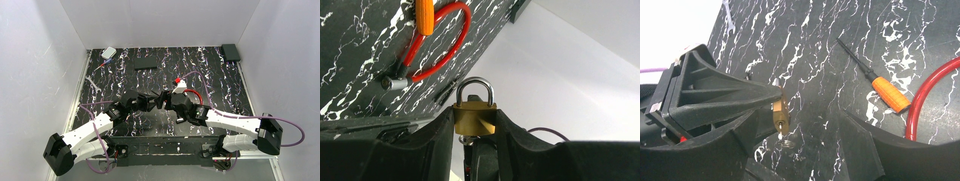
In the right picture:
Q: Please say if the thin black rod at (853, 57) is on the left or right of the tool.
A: right
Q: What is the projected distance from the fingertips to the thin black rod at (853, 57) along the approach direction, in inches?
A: 6 inches
